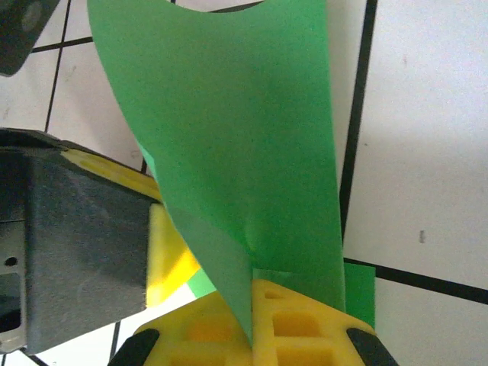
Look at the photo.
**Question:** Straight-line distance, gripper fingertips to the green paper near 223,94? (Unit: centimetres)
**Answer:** My estimate: 8 cm.

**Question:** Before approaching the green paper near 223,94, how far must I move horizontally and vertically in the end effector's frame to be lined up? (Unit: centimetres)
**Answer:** Move the gripper 1 cm left and 5 cm up.

